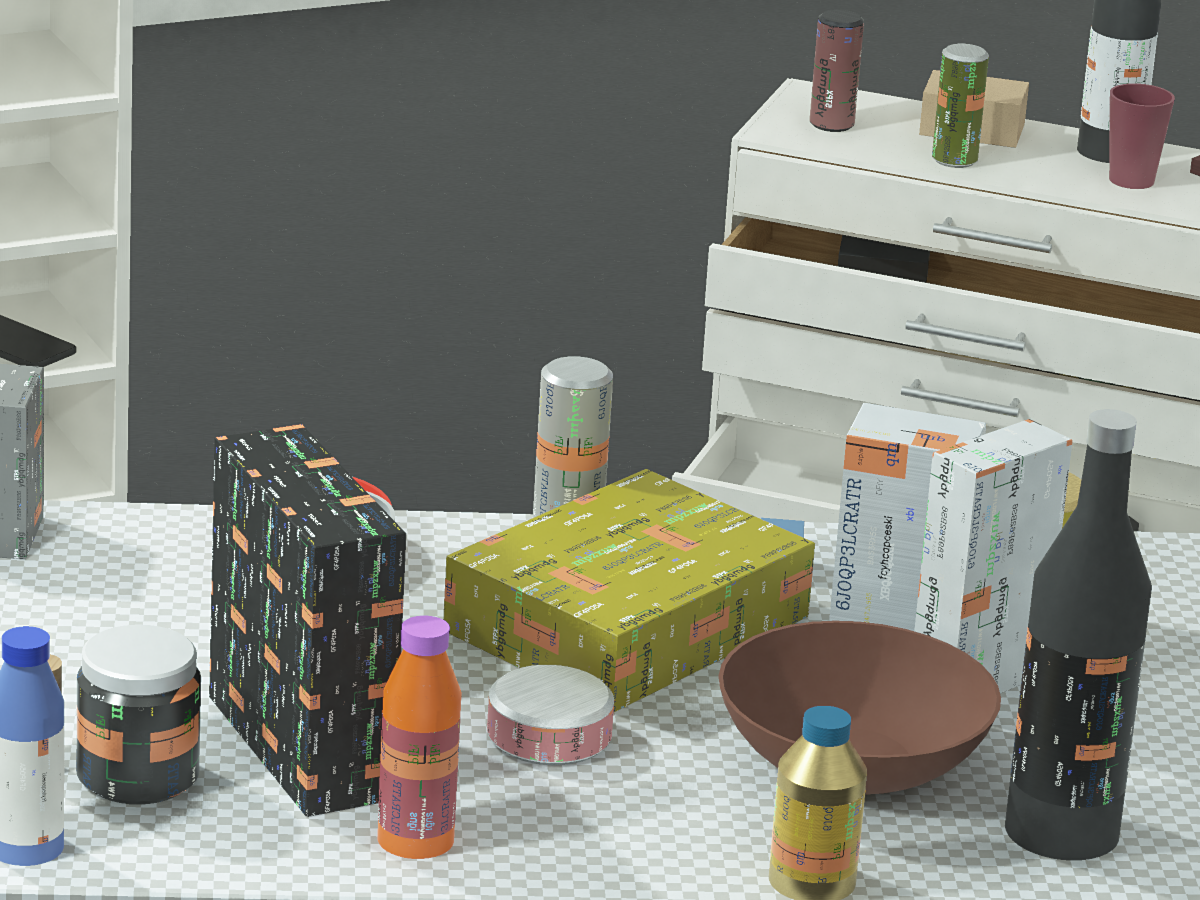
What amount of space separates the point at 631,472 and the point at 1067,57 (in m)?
1.702

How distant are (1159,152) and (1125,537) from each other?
6.948 ft

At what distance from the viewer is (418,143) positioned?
5891 millimetres

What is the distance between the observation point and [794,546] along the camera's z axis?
296.6cm

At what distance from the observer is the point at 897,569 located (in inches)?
115.15

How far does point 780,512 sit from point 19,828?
2201mm

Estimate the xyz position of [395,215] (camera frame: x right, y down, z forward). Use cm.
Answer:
(-27.8, -31.9, 564.2)

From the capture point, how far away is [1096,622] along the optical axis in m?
2.636

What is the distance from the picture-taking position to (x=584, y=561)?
2925 mm

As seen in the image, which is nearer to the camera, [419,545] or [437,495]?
[419,545]

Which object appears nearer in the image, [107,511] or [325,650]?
[325,650]

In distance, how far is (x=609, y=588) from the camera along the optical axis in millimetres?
2889

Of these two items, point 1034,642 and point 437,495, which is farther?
point 437,495

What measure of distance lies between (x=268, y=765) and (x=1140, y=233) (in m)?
2.110

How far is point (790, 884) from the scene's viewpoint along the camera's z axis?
2.644m

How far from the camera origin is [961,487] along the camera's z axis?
9.238 ft

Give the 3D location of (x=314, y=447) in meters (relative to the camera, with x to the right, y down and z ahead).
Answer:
(-0.189, -0.002, 2.750)
